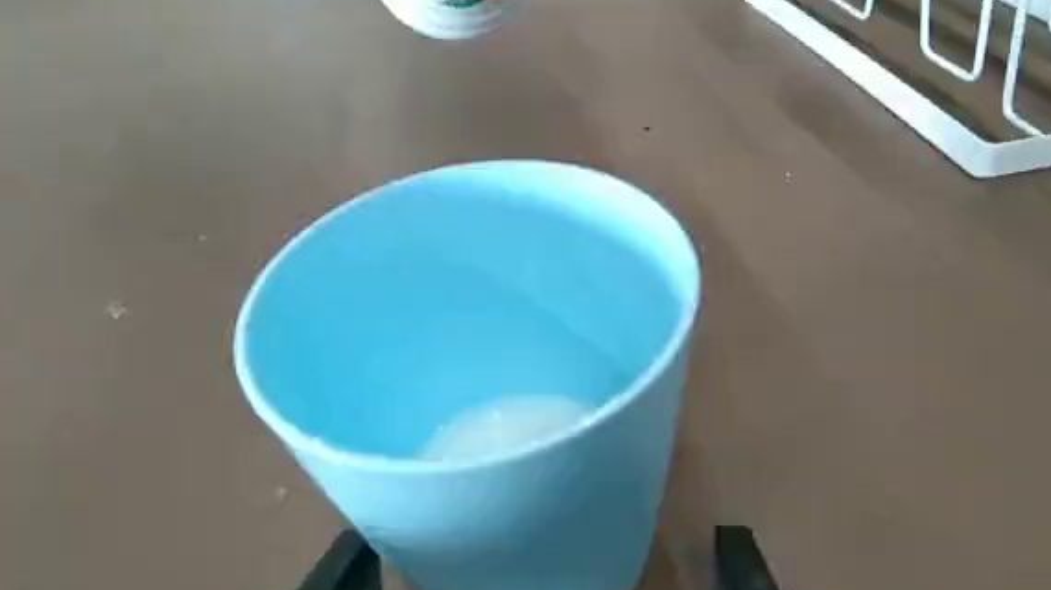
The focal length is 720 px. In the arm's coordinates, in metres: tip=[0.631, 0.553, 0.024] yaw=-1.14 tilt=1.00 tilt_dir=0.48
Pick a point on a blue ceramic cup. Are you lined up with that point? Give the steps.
Blue ceramic cup: at (471, 399)
Going straight down, the gripper lands at: (561, 580)
Offset right in the picture: about -0.020 m
Offset up in the picture: about 0.031 m
Picture right, in the arm's axes = (cos(yaw), sin(yaw)) = (cos(-1.14), sin(-1.14)) = (0.418, -0.909)
Picture up, in the arm's axes = (-sin(yaw), cos(yaw)) = (0.909, 0.418)
Move = offset right * picture right + offset up * picture up = -0.020 * (0.418, -0.909) + 0.031 * (0.909, 0.418) = (0.020, 0.031) m
Goal = tip + move = (0.631, 0.553) + (0.020, 0.031) = (0.651, 0.584) m
Distance to move = sqrt(0.020^2 + 0.031^2) = 0.037 m
Lined up (within 0.02 m)? 0.037 >= 0.02, so no
